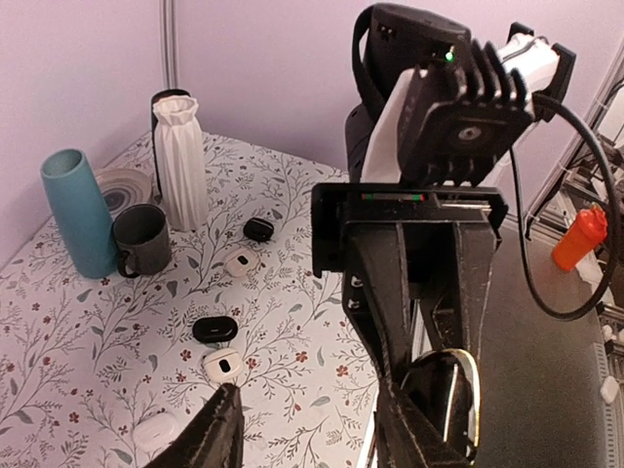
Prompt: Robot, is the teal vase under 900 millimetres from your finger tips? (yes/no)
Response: yes

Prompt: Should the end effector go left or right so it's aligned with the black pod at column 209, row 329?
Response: left

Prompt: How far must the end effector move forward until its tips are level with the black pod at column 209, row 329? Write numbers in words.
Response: two hundred eighty-one millimetres

